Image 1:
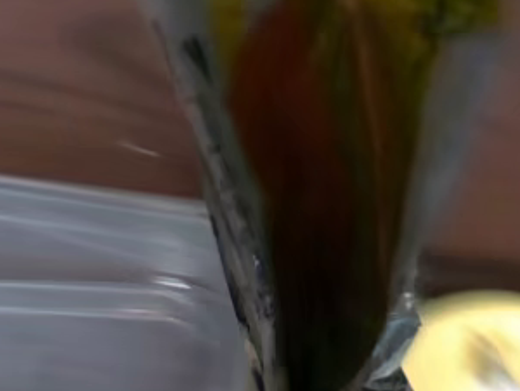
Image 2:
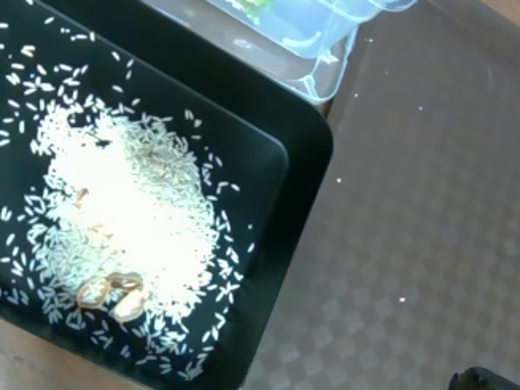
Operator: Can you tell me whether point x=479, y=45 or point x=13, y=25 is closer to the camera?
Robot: Point x=13, y=25, by the look of it.
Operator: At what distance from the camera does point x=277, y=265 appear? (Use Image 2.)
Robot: Its depth is about 30.6 centimeters.
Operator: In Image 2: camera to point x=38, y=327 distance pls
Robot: It's about 26.2 centimeters away.
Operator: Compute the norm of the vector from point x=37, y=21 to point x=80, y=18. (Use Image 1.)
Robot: The distance is about 2.5 centimeters.
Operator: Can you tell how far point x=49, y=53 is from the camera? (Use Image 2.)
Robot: That's 30.4 centimeters.
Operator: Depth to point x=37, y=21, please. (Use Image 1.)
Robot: Roughly 34.6 centimeters.
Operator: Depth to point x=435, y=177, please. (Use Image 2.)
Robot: I'd say 39.5 centimeters.
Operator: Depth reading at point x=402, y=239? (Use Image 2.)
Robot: Approximately 37.0 centimeters.
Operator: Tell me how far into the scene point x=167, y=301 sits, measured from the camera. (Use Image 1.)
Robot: Approximately 28.1 centimeters.
